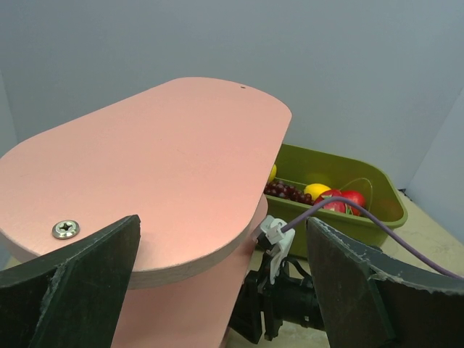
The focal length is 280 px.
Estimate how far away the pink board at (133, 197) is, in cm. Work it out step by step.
Physical size ≈ 24.3 cm
Edges: (9, 248), (282, 137)
Size in the image = √((282 − 9)² + (248 − 137)²) = 295 px
Distance = focal length × physical size / size in the image = 280 × 24.3 / 295 = 23.1 cm
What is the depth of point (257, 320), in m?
0.370
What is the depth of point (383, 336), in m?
0.072
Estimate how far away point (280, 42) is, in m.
0.665
